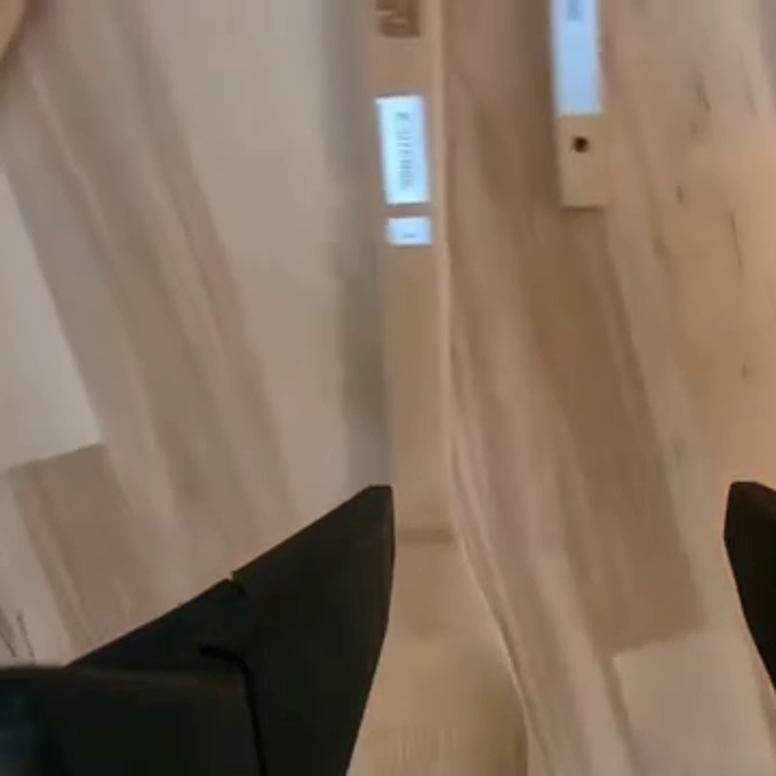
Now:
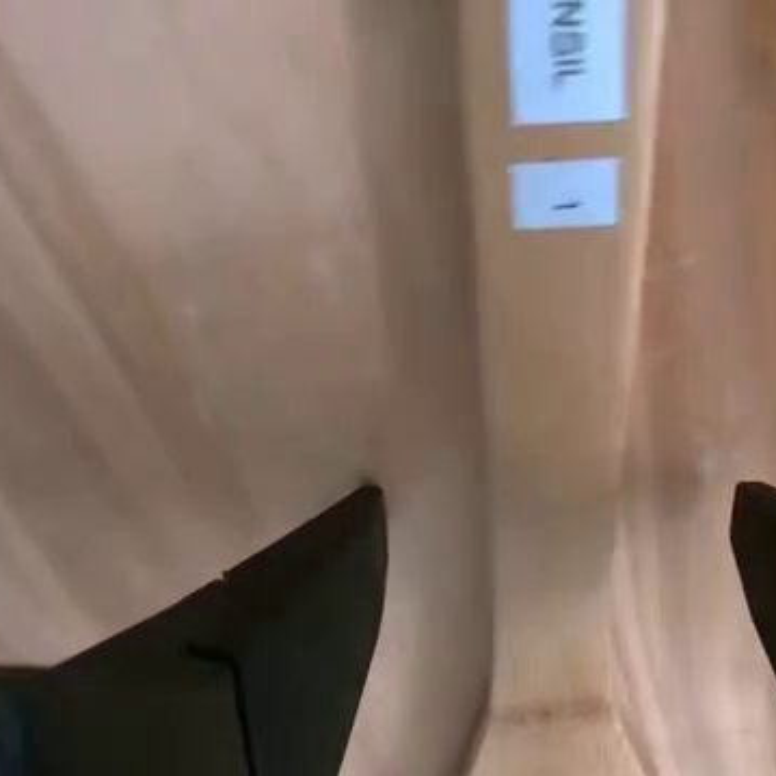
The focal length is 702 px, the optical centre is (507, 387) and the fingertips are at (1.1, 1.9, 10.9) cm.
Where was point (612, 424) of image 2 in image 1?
[442, 359]
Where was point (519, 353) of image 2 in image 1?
[400, 311]
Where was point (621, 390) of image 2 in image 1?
[444, 329]
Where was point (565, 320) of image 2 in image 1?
[417, 294]
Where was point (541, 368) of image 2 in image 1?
[409, 318]
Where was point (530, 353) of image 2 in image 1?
[404, 311]
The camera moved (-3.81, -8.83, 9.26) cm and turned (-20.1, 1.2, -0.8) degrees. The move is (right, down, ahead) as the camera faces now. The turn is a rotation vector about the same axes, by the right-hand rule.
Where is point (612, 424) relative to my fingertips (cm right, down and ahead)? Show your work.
In image 1: (442, 359)
Lens distortion: small
With the camera's turn undone = (442, 359) rotated by (20.1, -1.2, 0.8) degrees = (423, 96)
Parallax in y = 96 − 424 = -328 px
Pixels from centre = 96 − 387 = -291 px
Depth = (focal length × move down − pixels from centre × move ahead) ÷ parallax = (702 × (-8.83) − (-291) × 9.26) ÷ (-328) = (-6198.66 − (-2694.66)) ÷ (-328) = -3504 ÷ (-328) = 10.7 cm
Right of the camera = (x − centre x) × depth ÷ focal length = (612 − 507) × 10.7 ÷ 702 = 1.6 cm
Down from the camera = (y − centre y) × depth ÷ focal length = (424 − 387) × 10.7 ÷ 702 = 0.6 cm
Offset = (right, down, depth) − fingertips = (1.6, 0.6, 10.7) − (1.1, 1.9, 10.9) = (0.5, -1.3, -0.2) cm
Is that point where the fingertips would close? maybe
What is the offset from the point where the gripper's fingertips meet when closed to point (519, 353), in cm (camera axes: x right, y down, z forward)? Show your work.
In image 1: (400, 311)
Lens distortion: small
With the camera's turn undone = (400, 311) rotated by (20.1, -1.2, 0.8) degrees = (375, 38)
Parallax in y = 38 − 353 = -315 px
Pixels from centre = 38 − 387 = -349 px
Depth = (focal length × move down − pixels from centre × move ahead) ÷ parallax = (702 × (-8.83) − (-349) × 9.26) ÷ (-315) = (-6198.66 − (-3231.74)) ÷ (-315) = -2966.92 ÷ (-315) = 9.4 cm
Right of the camera = (x − centre x) × depth ÷ focal length = (519 − 507) × 9.4 ÷ 702 = 0.2 cm
Down from the camera = (y − centre y) × depth ÷ focal length = (353 − 387) × 9.4 ÷ 702 = -0.5 cm
Offset = (right, down, depth) − fingertips = (0.2, -0.5, 9.4) − (1.1, 1.9, 10.9) = (-0.9, -2.4, -1.5) cm
Is that point where the fingertips would close? no
